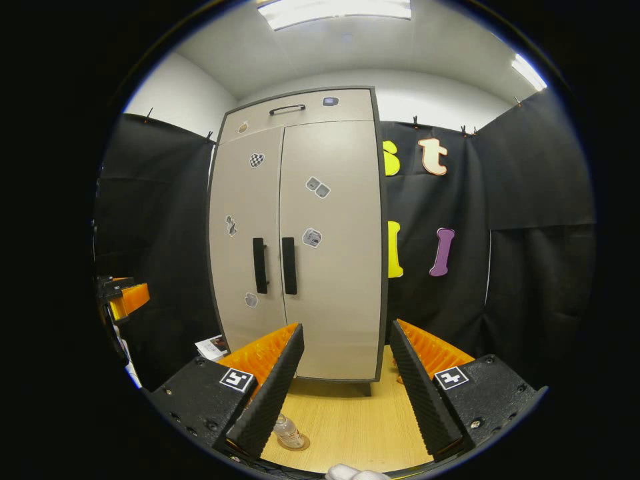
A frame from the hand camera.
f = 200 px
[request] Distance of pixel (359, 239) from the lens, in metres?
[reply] 0.452 m
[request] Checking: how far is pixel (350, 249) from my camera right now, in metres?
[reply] 0.455 m
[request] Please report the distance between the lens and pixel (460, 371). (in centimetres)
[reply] 5.1 cm
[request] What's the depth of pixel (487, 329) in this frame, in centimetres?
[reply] 79.4 cm
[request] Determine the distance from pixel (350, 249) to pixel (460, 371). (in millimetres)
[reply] 406 mm
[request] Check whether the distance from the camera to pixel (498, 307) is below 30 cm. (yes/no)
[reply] no
